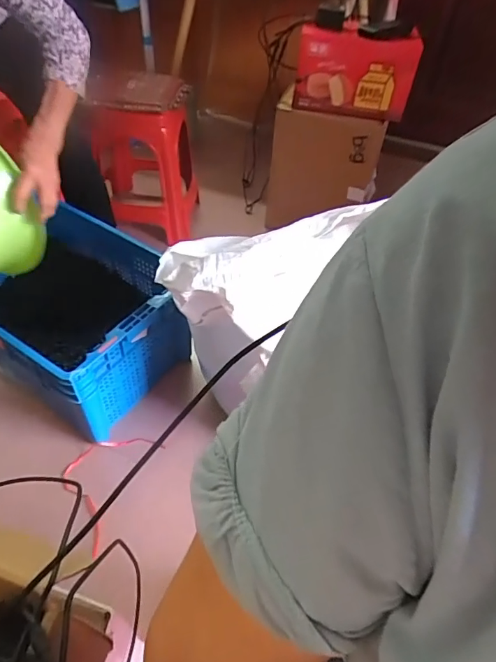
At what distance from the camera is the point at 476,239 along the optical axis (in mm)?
137

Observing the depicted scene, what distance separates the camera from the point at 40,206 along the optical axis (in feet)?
2.658

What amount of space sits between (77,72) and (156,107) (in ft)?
1.753

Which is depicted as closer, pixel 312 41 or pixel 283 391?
pixel 283 391

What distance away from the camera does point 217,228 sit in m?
1.837

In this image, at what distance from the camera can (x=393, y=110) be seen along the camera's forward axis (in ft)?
4.581

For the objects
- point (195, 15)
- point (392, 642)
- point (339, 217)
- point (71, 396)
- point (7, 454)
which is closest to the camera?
point (392, 642)

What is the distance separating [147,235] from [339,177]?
69.4 centimetres

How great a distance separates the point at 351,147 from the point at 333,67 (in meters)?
0.241

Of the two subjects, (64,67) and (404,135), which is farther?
(404,135)

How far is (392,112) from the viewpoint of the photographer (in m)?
1.401

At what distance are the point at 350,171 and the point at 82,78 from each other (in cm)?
96.4

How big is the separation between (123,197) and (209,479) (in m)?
1.641

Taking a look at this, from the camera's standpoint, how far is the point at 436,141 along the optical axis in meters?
2.479

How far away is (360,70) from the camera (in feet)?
4.352

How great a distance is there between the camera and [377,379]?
15.6 centimetres

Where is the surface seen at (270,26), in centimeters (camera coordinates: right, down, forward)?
(6.6, -90.8, 136.6)

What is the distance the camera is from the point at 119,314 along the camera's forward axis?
51.24 inches

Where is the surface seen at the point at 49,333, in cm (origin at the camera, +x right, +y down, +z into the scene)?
(-55.0, 0.6, 126.4)

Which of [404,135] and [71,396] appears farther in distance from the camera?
[404,135]

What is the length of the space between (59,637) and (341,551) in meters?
0.299

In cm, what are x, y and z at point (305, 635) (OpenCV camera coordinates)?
(2.4, 12.6, 18.9)

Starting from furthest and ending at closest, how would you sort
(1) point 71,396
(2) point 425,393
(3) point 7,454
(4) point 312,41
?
(4) point 312,41
(3) point 7,454
(1) point 71,396
(2) point 425,393
